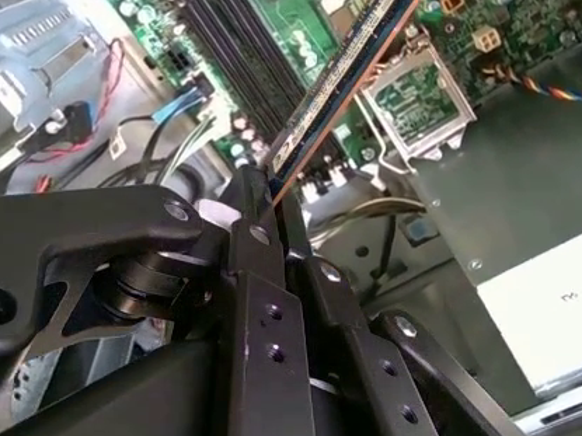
Which of the point at (312, 21) and the point at (341, 339) is the camera farther from?
Options: the point at (341, 339) | the point at (312, 21)
the point at (312, 21)
Which of the point at (16, 293) and the point at (528, 411) is the camera farther from?
Options: the point at (528, 411) | the point at (16, 293)
the point at (528, 411)
Which of the point at (312, 316) and the point at (128, 387) is the camera farther from?
Options: the point at (128, 387) | the point at (312, 316)
the point at (312, 316)
Estimate the camera's range to the point at (211, 396).
Options: 5.0 centimeters | 7.7 centimeters
7.7 centimeters
Find the distance between the point at (312, 316) and the point at (312, 21).
Options: 25.2 centimeters | 107.8 centimeters | 52.1 centimeters | 222.8 centimeters
25.2 centimeters
Between the point at (16, 293) and the point at (211, 396), how far is it?
Options: 3.0 centimeters | 5.7 centimeters
3.0 centimeters
